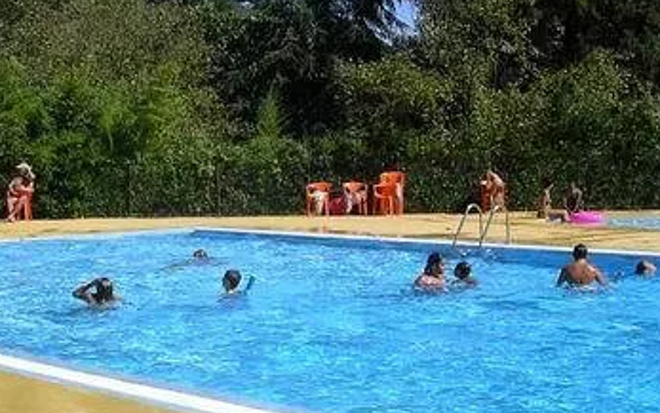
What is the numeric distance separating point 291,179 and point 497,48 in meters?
6.96

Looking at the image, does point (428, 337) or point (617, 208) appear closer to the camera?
point (428, 337)

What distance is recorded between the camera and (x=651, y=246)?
53.9ft

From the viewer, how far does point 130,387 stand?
23.7 ft

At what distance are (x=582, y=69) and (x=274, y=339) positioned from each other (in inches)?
677

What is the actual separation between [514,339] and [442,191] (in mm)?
13433

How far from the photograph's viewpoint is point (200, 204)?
2492 centimetres

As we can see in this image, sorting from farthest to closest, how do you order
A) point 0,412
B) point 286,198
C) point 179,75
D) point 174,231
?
point 179,75
point 286,198
point 174,231
point 0,412

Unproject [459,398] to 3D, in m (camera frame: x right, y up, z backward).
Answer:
(1.02, -1.51, -9.14)

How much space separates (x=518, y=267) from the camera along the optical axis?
16.4m

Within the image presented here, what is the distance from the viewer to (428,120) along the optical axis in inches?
1075

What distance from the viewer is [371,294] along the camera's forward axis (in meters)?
14.8

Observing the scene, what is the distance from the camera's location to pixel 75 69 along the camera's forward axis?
2888 centimetres

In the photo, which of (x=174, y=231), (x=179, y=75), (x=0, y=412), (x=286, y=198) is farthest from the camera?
(x=179, y=75)

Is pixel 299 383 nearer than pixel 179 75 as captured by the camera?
Yes

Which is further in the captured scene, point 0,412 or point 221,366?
point 221,366

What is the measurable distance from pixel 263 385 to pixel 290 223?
12016mm

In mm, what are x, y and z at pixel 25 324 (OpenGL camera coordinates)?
(-3329, -1290, -12601)

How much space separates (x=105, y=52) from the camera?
3061cm

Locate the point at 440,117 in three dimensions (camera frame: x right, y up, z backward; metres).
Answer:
(2.60, 2.11, -27.34)

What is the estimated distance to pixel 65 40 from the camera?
30446mm

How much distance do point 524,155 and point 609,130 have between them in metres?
1.91

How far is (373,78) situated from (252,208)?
4.74 m
